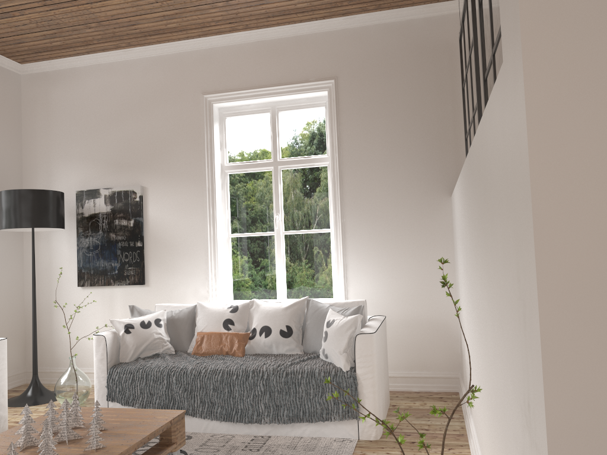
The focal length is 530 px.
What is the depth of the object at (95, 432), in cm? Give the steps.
Endpoints: (94, 418), (94, 450)
Physical span ≈ 14.0 cm
Apparent span = 450 − 418 = 32 px
Distance = focal length × physical span / apparent span = 530 × 14.0 / 32 = 231.9 cm
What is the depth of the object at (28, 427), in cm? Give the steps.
Endpoints: (26, 404), (29, 446)
Physical span ≈ 19.2 cm
Apparent span = √((29 − 26)² + (446 − 404)²) = 42 px
Distance = focal length × physical span / apparent span = 530 × 19.2 / 42 = 242.3 cm
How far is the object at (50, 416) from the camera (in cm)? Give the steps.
Endpoints: (52, 401), (43, 429)
Physical span ≈ 14.4 cm
Apparent span = √((52 − 43)² + (429 − 401)²) = 29 px
Distance = focal length × physical span / apparent span = 530 × 14.4 / 29 = 263.2 cm
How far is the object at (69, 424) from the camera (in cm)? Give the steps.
Endpoints: (65, 398), (80, 438)
Physical span ≈ 20.0 cm
Apparent span = √((80 − 65)² + (438 − 398)²) = 43 px
Distance = focal length × physical span / apparent span = 530 × 20.0 / 43 = 246.5 cm
